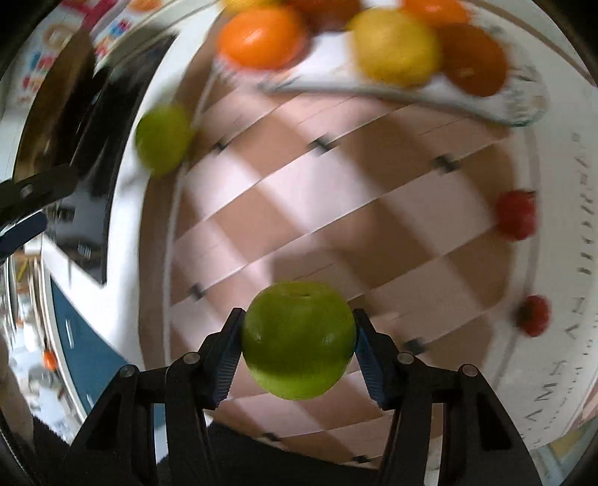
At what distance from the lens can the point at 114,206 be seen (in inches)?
8.71

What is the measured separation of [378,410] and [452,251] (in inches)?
4.98

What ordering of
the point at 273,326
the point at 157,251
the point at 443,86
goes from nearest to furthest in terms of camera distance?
the point at 273,326 < the point at 443,86 < the point at 157,251

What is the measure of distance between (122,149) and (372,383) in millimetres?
351

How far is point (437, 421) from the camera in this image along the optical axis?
0.122m

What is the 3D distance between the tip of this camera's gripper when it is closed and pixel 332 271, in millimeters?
37

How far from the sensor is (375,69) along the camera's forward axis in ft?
0.306

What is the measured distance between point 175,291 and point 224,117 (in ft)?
0.526

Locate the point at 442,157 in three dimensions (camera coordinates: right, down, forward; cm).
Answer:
(9.7, -6.4, 12.2)

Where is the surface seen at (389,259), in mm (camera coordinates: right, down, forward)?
(57, 3, 136)

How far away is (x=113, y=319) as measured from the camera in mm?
230

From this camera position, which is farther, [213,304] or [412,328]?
[213,304]

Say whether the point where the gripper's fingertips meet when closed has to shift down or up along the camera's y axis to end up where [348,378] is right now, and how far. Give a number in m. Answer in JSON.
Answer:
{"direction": "down", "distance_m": 0.051}

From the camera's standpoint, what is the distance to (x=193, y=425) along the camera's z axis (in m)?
0.042

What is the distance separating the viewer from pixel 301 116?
14.9 centimetres

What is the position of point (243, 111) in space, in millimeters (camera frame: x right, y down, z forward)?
(-45, -118, 163)

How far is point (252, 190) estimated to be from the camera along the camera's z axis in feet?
0.529

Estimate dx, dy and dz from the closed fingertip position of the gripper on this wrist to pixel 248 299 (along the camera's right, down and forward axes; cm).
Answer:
(-3.7, -0.3, 3.5)

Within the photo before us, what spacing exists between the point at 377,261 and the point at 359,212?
3.3cm

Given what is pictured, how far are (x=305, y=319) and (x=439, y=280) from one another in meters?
0.097

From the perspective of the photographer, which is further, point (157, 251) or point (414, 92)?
point (157, 251)

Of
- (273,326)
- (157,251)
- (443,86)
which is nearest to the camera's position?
(273,326)

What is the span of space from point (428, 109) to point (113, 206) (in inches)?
13.65

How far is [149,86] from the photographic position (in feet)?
0.685

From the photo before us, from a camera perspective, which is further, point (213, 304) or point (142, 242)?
point (142, 242)

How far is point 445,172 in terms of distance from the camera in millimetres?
122

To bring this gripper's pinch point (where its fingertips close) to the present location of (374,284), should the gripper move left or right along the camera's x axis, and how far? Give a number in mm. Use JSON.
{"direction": "right", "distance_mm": 47}
